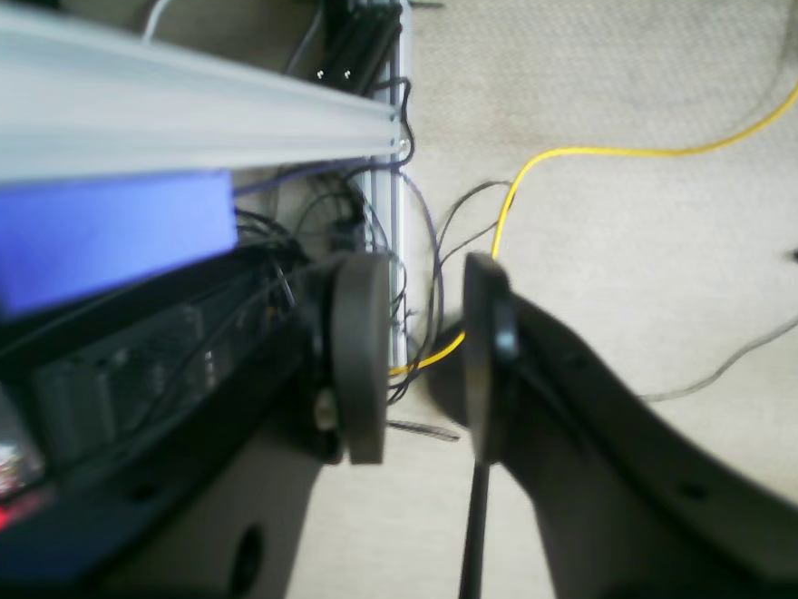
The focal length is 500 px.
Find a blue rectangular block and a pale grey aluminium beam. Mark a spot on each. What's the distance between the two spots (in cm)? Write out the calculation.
Blue rectangular block: at (42, 237), depth ≈ 17.6 cm
Pale grey aluminium beam: at (114, 105), depth ≈ 21.6 cm
Offset across the image ≈ 6.4 cm
Depth offset = 21.6 − 17.6 = 4.0 cm
Straight-line distance = √(offset across the image² + depth offset²) = √(6.4² + 4.0²) = 7.5 cm
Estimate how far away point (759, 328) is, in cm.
74.8
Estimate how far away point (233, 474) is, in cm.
6.5
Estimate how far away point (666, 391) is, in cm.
82.0
